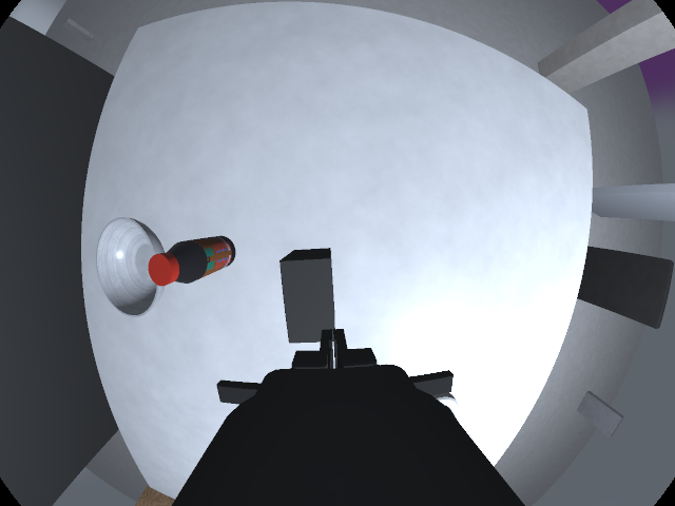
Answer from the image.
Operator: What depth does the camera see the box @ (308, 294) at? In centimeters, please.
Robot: 24.6 centimeters from the camera.
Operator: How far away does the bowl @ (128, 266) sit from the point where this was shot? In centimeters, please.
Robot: It's roughly 32.2 centimeters from the lens.
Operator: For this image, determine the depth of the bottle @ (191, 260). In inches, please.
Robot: Looks like 8.7 inches.
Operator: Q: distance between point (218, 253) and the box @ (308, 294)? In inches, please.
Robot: Approximately 4.9 inches.
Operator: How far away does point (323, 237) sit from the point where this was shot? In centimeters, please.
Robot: About 33.3 centimeters.
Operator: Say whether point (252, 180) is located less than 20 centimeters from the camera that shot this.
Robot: No
